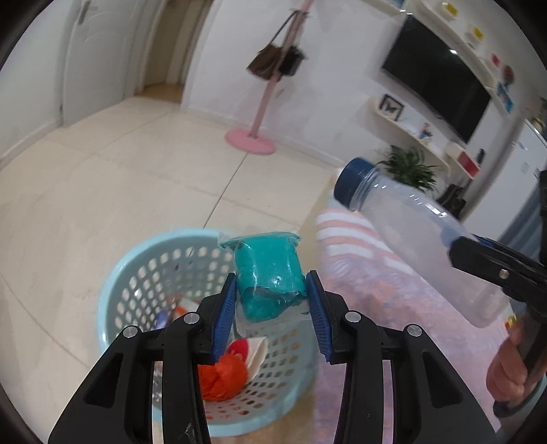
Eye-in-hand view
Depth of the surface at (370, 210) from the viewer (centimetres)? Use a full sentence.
From the viewpoint of this photo, the surface at (370, 210) is 12.2 centimeters away.
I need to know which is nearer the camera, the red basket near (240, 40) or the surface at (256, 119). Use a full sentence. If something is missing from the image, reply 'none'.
none
